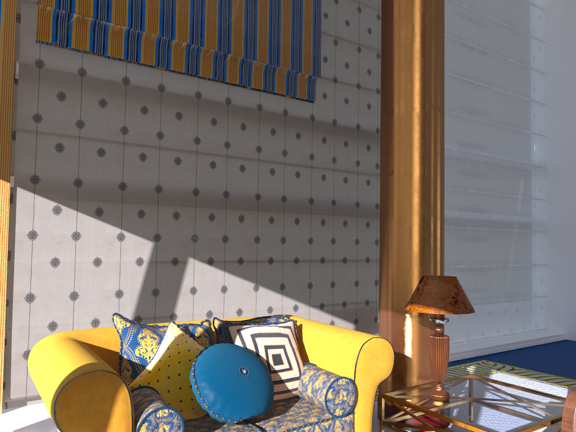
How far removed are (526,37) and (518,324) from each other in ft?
14.1

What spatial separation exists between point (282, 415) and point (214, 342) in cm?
66

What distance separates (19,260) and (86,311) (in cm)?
64

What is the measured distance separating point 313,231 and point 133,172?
198cm

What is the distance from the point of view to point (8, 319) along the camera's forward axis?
3699 millimetres

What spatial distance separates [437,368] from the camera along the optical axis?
3204mm

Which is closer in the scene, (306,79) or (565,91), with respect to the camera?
(306,79)

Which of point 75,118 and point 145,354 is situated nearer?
point 145,354

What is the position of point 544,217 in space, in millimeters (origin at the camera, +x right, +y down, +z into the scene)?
(3804, -60, 7732)

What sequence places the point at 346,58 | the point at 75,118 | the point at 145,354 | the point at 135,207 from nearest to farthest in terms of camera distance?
the point at 145,354, the point at 75,118, the point at 135,207, the point at 346,58

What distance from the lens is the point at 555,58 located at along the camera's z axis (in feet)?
25.5

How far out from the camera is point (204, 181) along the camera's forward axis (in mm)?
4637

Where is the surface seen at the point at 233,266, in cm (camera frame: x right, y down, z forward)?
(-62, 44, 478)

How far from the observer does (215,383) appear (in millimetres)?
2432

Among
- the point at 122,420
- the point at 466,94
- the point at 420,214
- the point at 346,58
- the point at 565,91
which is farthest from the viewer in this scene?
the point at 565,91

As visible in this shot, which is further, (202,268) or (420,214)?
(202,268)

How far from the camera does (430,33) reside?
3794 mm

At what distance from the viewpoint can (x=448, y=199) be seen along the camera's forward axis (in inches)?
252

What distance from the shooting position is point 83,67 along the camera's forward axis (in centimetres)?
405

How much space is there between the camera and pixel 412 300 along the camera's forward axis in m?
3.23

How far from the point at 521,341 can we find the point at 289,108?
177 inches

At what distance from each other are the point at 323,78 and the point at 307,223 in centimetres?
161

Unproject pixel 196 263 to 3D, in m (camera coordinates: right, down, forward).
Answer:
(-0.94, 0.39, 4.57)
